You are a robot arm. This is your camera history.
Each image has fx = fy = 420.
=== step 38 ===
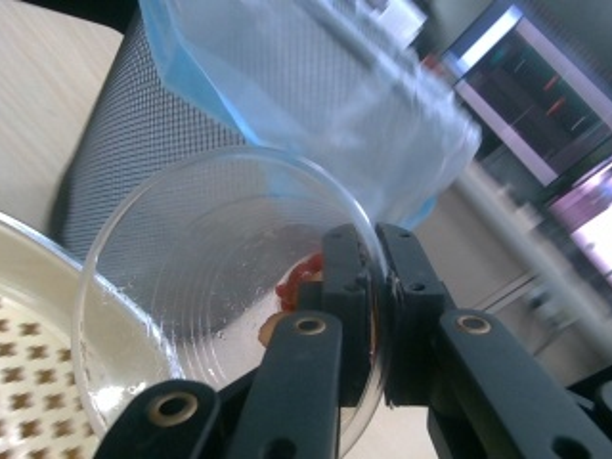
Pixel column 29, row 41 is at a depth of 49.2 cm.
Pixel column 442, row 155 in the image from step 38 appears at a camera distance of 21.4 cm.
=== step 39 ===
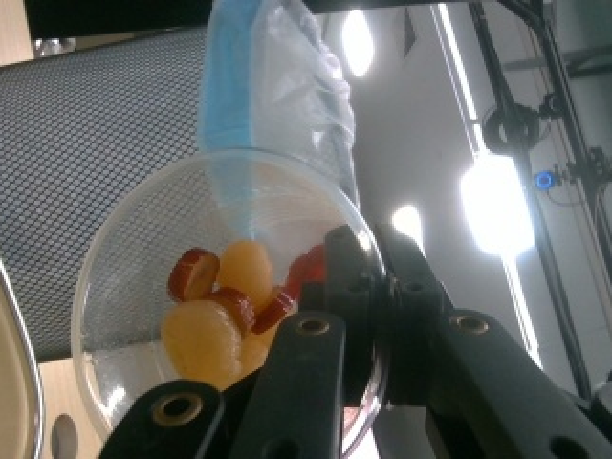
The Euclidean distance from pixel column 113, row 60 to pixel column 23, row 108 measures 5.1 cm.
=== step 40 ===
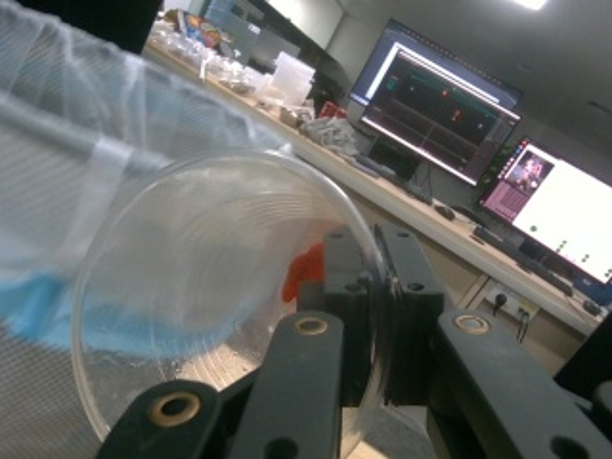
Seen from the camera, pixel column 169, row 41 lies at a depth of 163.6 cm.
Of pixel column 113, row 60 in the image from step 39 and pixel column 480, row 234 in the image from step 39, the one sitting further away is pixel column 480, row 234 in the image from step 39.
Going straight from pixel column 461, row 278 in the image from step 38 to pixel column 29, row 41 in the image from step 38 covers 142.2 cm.
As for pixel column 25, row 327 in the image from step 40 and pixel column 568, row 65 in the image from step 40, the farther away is pixel column 568, row 65 in the image from step 40.
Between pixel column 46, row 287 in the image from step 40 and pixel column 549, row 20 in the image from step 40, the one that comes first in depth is pixel column 46, row 287 in the image from step 40.
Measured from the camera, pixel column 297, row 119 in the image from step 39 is 19.5 cm away.
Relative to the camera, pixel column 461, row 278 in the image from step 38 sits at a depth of 151.9 cm.
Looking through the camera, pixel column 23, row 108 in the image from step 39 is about 21.6 cm away.
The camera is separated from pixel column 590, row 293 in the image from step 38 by 148.8 cm.
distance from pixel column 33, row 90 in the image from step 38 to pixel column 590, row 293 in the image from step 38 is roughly 174.2 cm
